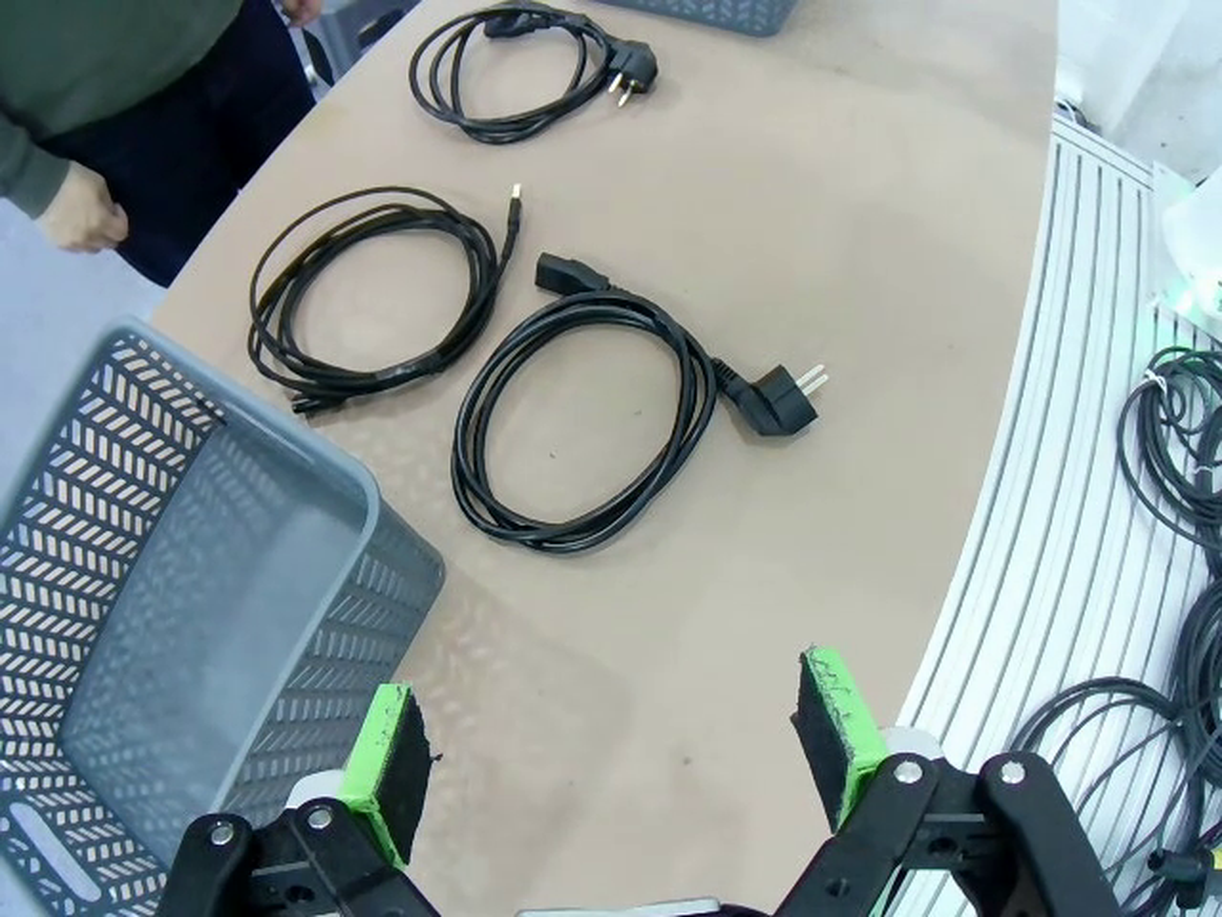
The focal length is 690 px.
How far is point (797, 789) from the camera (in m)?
0.333
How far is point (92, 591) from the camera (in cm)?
36.0
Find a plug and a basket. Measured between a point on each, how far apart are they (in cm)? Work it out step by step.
Plug: at (774, 405), depth ~ 36.8 cm
Basket: at (214, 583), depth ~ 38.5 cm
Difference across the image ~ 35.6 cm
Depth difference = 38.5 - 36.8 = 1.7 cm
Total distance = sqrt(difference across the image**2 + depth difference**2) = sqrt(35.6**2 + 1.7**2) = 35.6 cm
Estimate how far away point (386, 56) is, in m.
0.517
